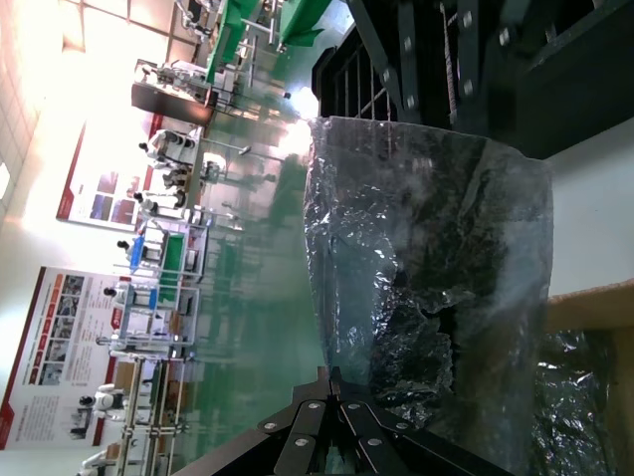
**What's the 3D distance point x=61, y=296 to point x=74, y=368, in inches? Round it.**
roughly 47 inches

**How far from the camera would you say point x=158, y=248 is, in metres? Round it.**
roughly 6.19 metres

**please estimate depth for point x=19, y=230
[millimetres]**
roughly 6224 millimetres

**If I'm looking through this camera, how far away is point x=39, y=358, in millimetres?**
roughly 6029 millimetres

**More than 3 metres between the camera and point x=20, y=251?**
yes

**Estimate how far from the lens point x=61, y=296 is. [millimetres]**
roughly 6281 millimetres

